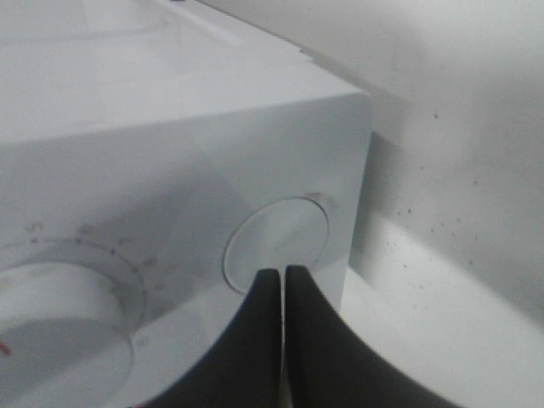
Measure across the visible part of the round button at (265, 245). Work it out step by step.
Actual span ≈ 3.3 cm
Edge pixels: (223, 262), (326, 221)
Span in the image = √((326 - 223)² + (262 - 221)²) = 111 px
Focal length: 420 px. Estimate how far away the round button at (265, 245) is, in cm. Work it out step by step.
Depth = focal length × actual span / span in the image = 420 × 3.3 / 111 = 12.5 cm
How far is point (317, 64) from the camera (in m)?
0.162
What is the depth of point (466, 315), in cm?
12.3
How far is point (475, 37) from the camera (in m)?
0.102
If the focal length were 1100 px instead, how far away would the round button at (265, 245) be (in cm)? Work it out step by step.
Depth = focal length × actual span / span in the image = 1100 × 3.3 / 111 = 32.7 cm
